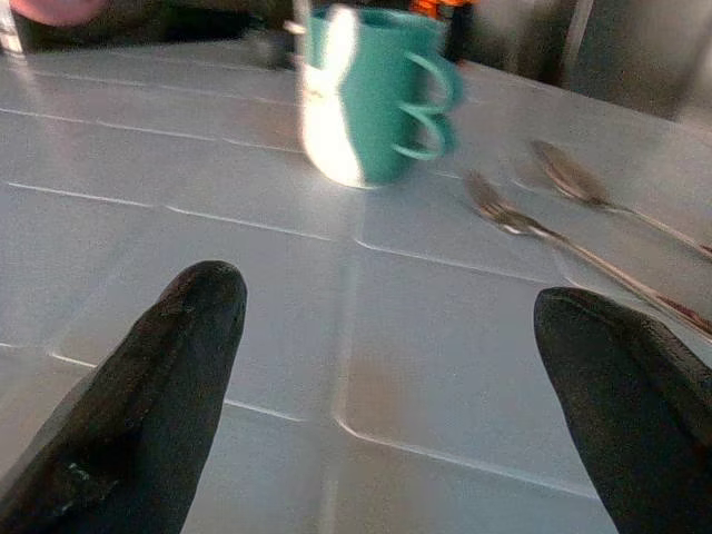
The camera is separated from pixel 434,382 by 166 mm.
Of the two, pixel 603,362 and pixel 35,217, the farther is pixel 35,217.
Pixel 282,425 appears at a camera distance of 147 mm.
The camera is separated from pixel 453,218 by 270 mm.
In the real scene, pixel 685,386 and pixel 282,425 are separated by 116 mm, point to point.
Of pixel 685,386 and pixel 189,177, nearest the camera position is pixel 685,386.
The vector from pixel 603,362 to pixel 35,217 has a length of 279 mm.
